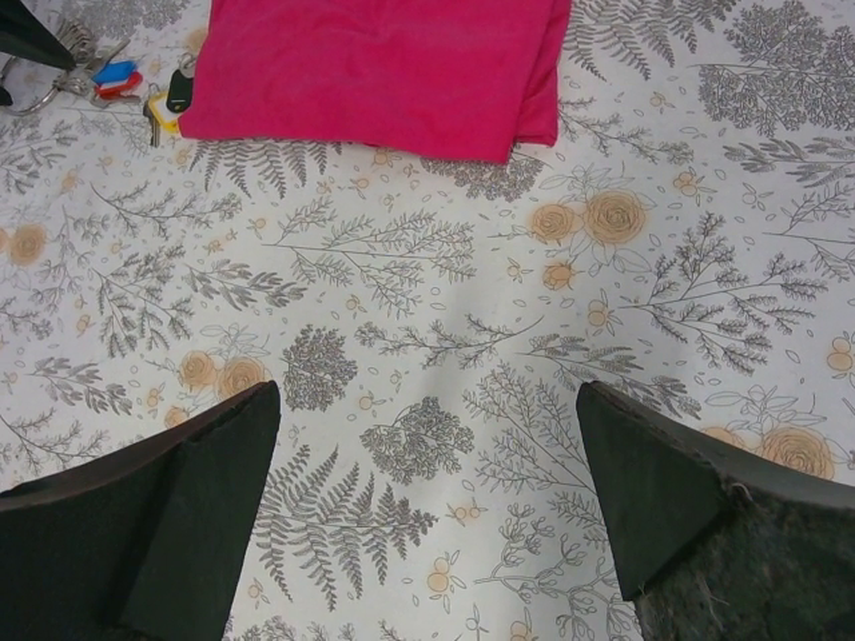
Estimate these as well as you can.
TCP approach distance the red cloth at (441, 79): 12.2 in.
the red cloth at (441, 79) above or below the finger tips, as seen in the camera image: Above.
